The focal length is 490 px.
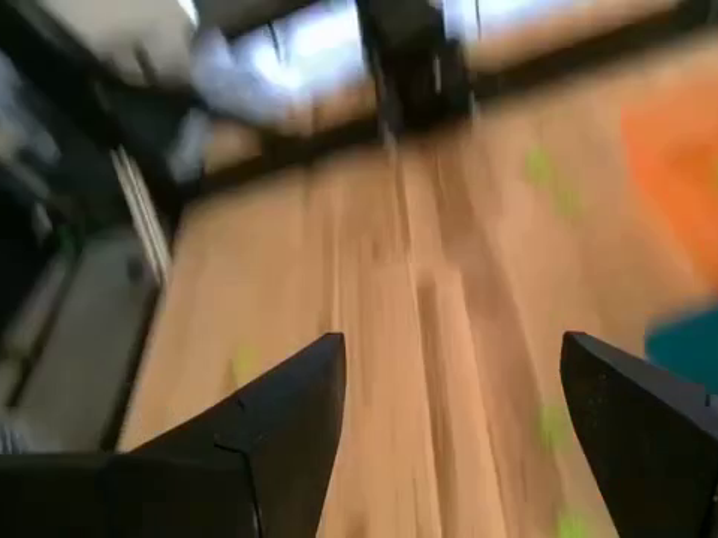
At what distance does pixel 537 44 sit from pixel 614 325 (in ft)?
1.35

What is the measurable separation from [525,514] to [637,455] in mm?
286

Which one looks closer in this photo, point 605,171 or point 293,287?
point 605,171

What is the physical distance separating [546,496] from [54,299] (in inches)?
101.79

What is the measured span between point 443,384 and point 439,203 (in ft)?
0.68

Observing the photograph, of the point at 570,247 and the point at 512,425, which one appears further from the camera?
the point at 570,247

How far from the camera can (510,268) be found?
0.43 m

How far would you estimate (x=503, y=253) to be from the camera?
1.461 ft

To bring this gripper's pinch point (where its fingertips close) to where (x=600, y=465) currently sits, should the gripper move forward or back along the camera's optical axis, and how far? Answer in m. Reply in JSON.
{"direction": "back", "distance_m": 0.024}

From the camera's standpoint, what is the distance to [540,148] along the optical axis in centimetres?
50.3

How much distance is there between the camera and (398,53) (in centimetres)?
50.6

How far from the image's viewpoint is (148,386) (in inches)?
21.13

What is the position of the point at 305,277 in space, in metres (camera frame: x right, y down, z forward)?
(-0.056, 0.009, 0.536)

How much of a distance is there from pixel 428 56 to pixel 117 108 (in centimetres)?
36.5

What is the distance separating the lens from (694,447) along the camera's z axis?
5.8cm

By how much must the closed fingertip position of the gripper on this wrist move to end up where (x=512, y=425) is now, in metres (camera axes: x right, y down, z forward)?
(0.092, 0.099, 0.245)

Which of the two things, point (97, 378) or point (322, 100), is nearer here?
point (322, 100)

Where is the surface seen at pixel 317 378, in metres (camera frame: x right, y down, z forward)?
(-0.007, 0.018, 0.083)

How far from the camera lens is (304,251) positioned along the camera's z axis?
22.06 inches

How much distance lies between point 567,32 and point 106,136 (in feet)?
1.90

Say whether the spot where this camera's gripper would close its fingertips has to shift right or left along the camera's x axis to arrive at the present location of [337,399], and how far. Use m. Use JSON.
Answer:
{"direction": "left", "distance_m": 0.027}

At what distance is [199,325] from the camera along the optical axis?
1.841 feet

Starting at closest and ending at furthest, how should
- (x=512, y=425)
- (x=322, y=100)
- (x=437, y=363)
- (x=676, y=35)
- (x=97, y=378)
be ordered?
1. (x=512, y=425)
2. (x=437, y=363)
3. (x=676, y=35)
4. (x=322, y=100)
5. (x=97, y=378)

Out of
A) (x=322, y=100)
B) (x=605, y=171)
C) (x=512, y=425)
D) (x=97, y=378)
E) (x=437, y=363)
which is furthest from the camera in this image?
(x=97, y=378)

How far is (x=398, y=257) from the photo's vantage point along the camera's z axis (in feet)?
1.63

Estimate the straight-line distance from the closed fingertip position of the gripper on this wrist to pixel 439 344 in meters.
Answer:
0.32

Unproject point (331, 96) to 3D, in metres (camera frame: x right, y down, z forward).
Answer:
(-0.040, -0.262, 0.745)
